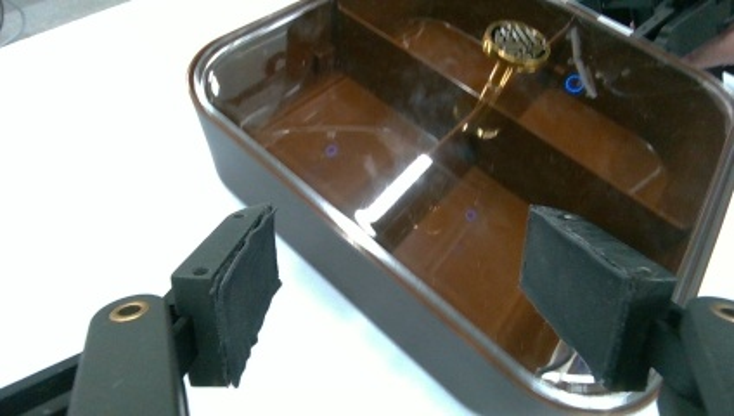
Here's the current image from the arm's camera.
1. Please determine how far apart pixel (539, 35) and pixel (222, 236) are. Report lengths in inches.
7.3in
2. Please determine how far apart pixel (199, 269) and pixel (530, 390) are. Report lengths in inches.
4.5in
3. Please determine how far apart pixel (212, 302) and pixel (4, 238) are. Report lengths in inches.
8.1in
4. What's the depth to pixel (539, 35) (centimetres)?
18.9cm
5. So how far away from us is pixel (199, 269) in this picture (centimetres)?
6.9cm
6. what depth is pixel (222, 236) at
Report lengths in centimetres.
8.1cm
